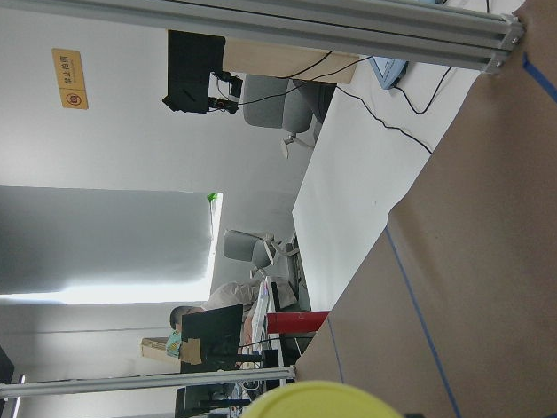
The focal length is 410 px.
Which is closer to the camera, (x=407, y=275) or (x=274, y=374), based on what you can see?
(x=407, y=275)

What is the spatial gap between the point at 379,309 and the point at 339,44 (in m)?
0.562

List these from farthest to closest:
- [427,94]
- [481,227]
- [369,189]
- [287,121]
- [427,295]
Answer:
[287,121] → [369,189] → [427,94] → [427,295] → [481,227]

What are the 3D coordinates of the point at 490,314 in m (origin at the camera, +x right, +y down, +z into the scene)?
(0.284, 0.142, 0.550)

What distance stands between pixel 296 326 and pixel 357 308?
412 mm

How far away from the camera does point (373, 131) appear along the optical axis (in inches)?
43.52

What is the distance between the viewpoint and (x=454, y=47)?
1.632ft

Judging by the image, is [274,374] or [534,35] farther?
[274,374]

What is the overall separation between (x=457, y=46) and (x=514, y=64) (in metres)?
0.081

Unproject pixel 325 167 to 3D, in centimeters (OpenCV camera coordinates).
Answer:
(16.8, -14.8, 145.0)

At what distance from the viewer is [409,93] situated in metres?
0.940

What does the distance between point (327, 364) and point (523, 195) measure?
2.526 ft

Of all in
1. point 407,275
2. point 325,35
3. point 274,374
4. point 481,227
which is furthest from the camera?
point 274,374

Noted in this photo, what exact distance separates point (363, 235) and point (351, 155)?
0.254 meters

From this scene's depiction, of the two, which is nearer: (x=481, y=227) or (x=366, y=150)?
(x=481, y=227)

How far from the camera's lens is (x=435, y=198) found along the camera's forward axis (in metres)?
0.670

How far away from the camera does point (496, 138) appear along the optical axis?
0.544 meters

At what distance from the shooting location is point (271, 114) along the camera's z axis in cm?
245.1

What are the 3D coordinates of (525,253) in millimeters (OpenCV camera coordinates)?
(299, 54, 496)

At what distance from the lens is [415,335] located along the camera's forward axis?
0.717 m

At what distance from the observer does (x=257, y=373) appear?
1351mm

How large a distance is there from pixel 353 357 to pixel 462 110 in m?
0.613

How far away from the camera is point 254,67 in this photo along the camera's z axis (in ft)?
3.889
